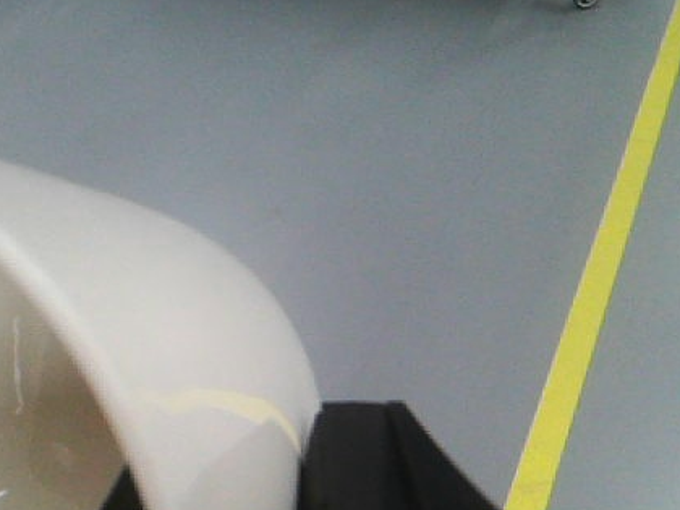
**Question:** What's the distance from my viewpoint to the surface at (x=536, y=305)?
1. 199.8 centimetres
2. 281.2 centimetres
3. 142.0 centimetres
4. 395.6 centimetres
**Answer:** 3. 142.0 centimetres

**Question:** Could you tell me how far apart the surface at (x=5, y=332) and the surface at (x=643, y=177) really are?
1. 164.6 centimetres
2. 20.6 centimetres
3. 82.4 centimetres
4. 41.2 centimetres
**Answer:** 1. 164.6 centimetres

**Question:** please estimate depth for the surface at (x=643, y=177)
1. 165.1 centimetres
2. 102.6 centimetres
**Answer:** 1. 165.1 centimetres

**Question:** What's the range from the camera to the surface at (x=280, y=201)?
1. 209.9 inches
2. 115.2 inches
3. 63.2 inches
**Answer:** 3. 63.2 inches

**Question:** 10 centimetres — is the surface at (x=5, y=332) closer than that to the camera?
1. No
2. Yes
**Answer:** 1. No

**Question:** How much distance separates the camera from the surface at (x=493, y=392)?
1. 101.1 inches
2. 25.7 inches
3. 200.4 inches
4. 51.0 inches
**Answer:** 4. 51.0 inches

